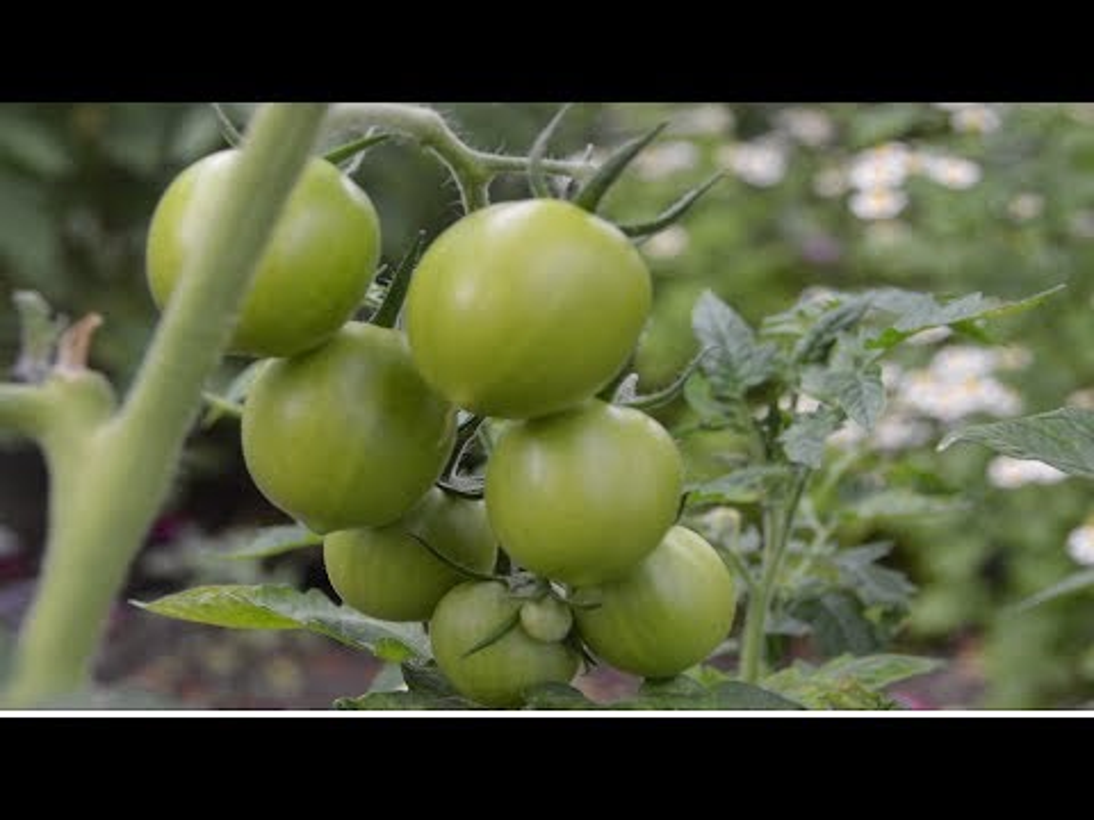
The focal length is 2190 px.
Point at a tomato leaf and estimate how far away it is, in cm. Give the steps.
Pixel: (292, 618)
Opposite edges: (131, 602), (427, 641)
Size in pixels = √((427 − 131)² + (641 − 602)²) = 299 px
Real size ≈ 9.4 cm
Depth = focal length × real size ÷ size in pixels = 2190 × 9.4 ÷ 299 = 68.8 cm
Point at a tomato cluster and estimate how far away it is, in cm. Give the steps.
Pixel: (399, 415)
Opposite edges: (213, 156), (682, 670)
Size in pixels = √((682 − 213)² + (670 − 156)²) = 696 px
Real size ≈ 18.5 cm
Depth = focal length × real size ÷ size in pixels = 2190 × 18.5 ÷ 696 = 58.2 cm
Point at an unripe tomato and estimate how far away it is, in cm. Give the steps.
Pixel: (525, 308)
Opposite edges: (411, 349), (643, 265)
Size in pixels = √((643 − 411)² + (349 − 265)²) = 247 px
Real size ≈ 6.1 cm
Depth = focal length × real size ÷ size in pixels = 2190 × 6.1 ÷ 247 = 54.1 cm
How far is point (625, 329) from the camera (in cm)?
54.4
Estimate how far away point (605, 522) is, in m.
0.574
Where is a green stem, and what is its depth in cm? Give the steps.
Pixel: (445, 146)
Opposite edges: (333, 108), (584, 176)
Size in pixels = √((584 − 333)² + (176 − 108)²) = 260 px
Real size ≈ 6.7 cm
Depth = focal length × real size ÷ size in pixels = 2190 × 6.7 ÷ 260 = 56.4 cm
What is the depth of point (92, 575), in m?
0.421
